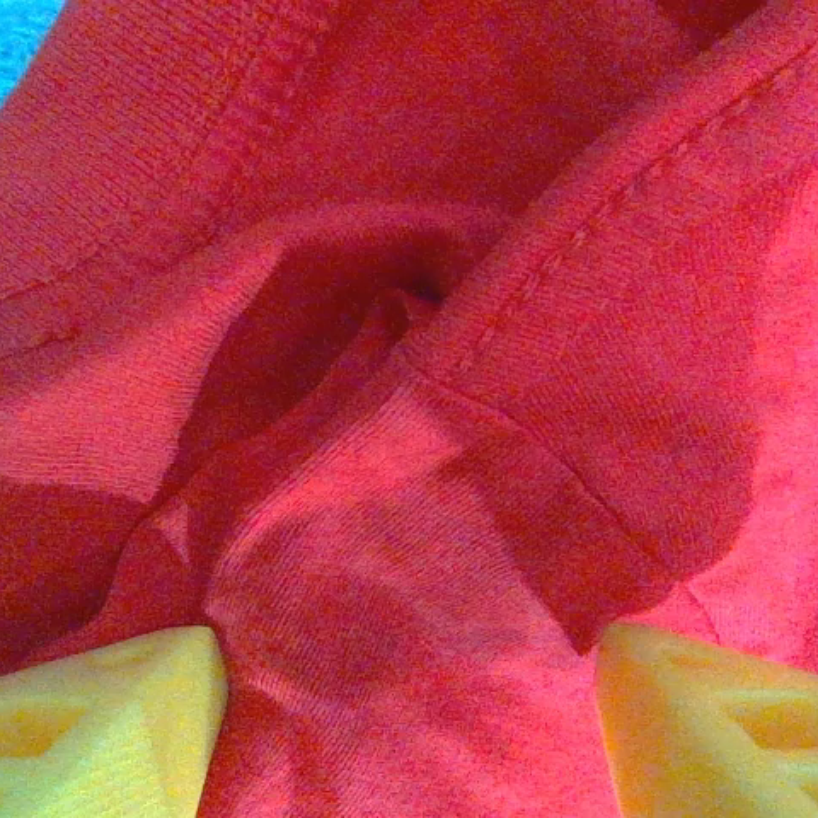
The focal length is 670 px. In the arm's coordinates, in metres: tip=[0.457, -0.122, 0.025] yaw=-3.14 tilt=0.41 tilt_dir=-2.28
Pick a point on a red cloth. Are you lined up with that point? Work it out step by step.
Red cloth: pixel (397, 341)
Where the gripper would land: (402, 661)
Gap right in the image ≈ -0.001 m
Gap up in the image ≈ 0.044 m
Image right, in the arm's axes = (cos(yaw), sin(yaw)) = (cos(-3.14), sin(-3.14)) = (-1.000, -0.002)
Image up, in the arm's axes = (-sin(yaw), cos(yaw)) = (0.002, -1.000)
Move = gap right × image right + gap up × image up = -0.001 × (-1.000, -0.002) + 0.044 × (0.002, -1.000) = (0.001, -0.044) m
New position = tip + move = (0.457, -0.122) + (0.001, -0.044) = (0.458, -0.166) m
Length of the move = √(0.001² + (-0.044)²) = 0.044 m
Lined up (within 0.02 m)? 0.044 ≥ 0.02, so no
